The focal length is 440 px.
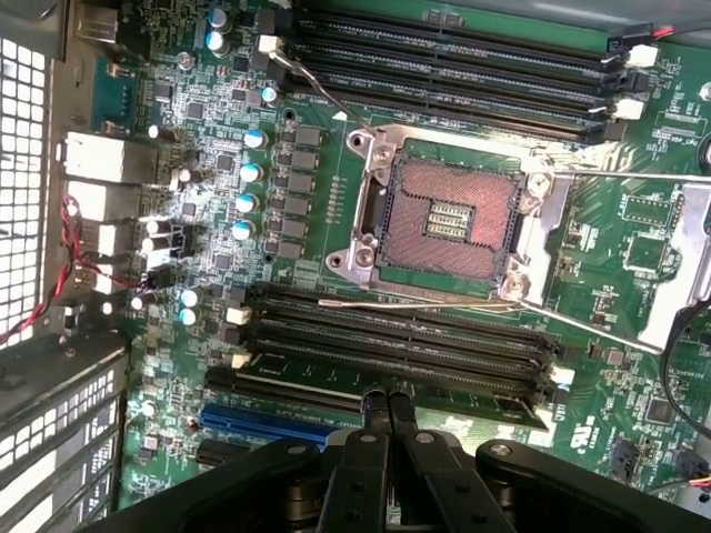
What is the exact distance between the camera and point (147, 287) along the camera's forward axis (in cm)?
19.6

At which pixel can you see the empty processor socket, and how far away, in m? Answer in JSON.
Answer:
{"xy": [450, 215], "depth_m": 0.200}

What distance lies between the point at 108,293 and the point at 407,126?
0.156 m

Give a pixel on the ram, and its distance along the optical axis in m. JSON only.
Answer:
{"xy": [478, 403], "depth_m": 0.195}

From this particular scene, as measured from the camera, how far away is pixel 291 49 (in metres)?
0.182

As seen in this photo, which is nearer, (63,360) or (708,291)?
(708,291)

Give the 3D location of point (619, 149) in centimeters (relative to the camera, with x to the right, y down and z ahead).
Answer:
(11.6, -5.4, 19.0)

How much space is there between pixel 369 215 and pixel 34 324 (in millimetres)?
149

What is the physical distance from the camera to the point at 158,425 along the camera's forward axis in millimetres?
226

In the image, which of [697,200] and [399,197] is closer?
[697,200]

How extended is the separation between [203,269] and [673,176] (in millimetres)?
217

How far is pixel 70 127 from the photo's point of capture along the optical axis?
17.6 cm

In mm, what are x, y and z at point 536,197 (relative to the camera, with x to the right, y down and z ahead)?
(80, -33, 193)

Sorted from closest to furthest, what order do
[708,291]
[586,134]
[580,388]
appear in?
[708,291] → [586,134] → [580,388]

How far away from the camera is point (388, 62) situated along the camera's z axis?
7.42 inches

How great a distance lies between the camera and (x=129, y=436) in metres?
0.228

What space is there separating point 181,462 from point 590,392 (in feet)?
0.692

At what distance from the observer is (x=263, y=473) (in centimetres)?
9.0

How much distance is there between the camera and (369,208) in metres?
0.201
